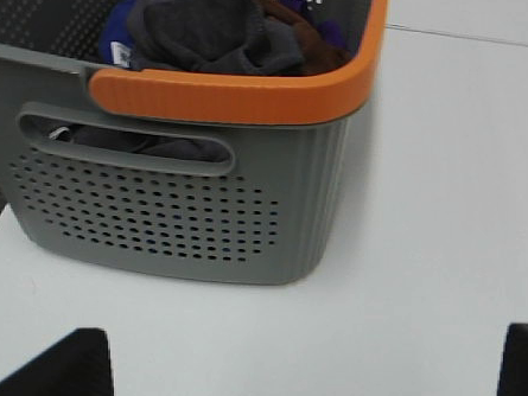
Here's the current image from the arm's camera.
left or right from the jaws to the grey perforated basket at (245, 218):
Left.
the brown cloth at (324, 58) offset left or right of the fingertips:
2.2 centimeters right.
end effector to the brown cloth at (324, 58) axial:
41.0 centimeters.
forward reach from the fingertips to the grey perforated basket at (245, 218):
24.5 centimeters.
